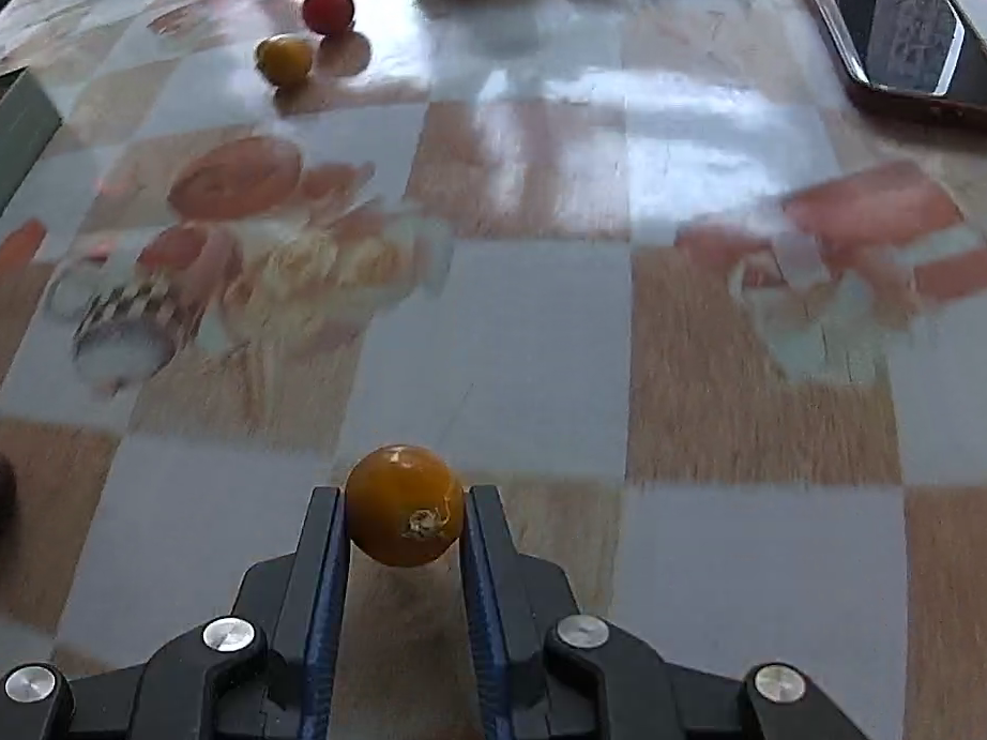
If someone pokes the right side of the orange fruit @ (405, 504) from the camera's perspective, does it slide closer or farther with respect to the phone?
farther
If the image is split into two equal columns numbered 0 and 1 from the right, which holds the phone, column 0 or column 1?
column 0
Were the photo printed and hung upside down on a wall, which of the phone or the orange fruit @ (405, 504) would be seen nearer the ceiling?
the orange fruit
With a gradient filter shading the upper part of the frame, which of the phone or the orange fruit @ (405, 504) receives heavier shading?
the phone
